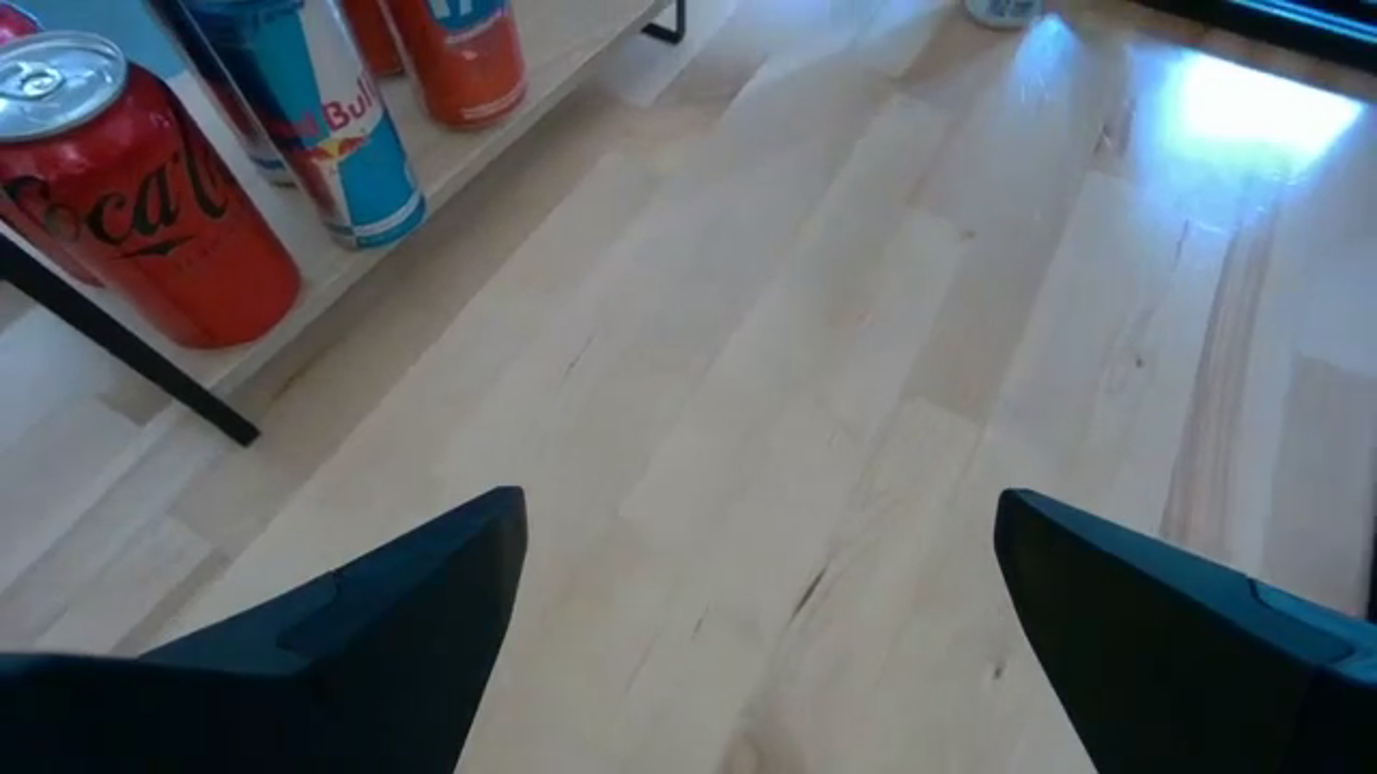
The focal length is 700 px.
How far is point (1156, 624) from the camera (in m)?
0.074
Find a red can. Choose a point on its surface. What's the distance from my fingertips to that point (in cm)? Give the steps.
Where the fingertips would meet: pixel (759, 516), depth ≈ 11.0 cm
Red can: pixel (457, 33), depth ≈ 34.6 cm
Forward = object depth − fingertip depth = 34.6 − 11.0 = 23.6 cm
Right of the fingertips ≈ -12.9 cm
Down from the fingertips ≈ -20.0 cm
Distance = √(forward² + right² + down²) = √(23.6² + (-12.9)² + (-20.0)²) = 33.5 cm
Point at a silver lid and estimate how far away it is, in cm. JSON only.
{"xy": [65, 67], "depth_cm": 23.6}
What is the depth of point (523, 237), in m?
0.421
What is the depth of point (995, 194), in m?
0.447
